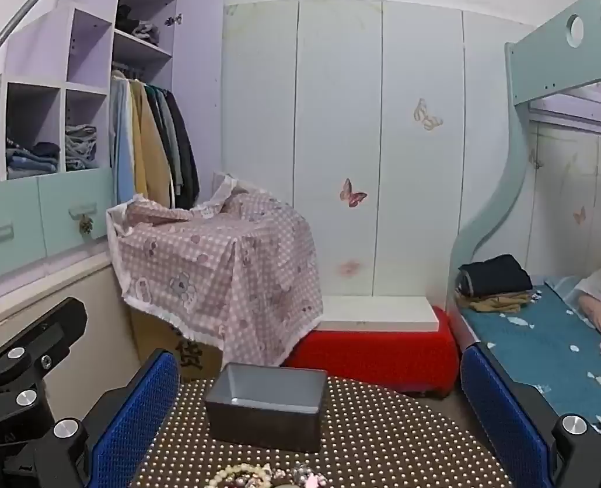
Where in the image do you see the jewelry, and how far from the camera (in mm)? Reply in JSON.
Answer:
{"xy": [266, 487], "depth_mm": 326}

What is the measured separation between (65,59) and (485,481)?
143.9cm

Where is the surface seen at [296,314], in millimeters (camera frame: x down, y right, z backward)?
(285, -16, -1445)

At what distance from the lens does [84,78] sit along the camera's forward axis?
1115mm

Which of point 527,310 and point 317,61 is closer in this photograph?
point 527,310

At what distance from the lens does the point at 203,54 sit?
154.4cm

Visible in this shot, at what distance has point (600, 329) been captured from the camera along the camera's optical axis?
3.508 ft

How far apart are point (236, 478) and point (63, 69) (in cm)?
121.7

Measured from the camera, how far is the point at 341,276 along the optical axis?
1772mm

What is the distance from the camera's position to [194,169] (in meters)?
1.612

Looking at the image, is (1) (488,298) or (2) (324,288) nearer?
(1) (488,298)

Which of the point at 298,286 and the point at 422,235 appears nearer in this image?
the point at 298,286

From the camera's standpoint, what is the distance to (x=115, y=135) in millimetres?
1177

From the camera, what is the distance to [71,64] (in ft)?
3.661

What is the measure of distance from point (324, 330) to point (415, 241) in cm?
61.6

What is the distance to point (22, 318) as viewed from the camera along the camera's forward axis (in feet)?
2.247

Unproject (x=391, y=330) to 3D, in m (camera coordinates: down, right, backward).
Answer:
(0.367, 0.382, -1.462)

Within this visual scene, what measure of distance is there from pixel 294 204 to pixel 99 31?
3.914 feet
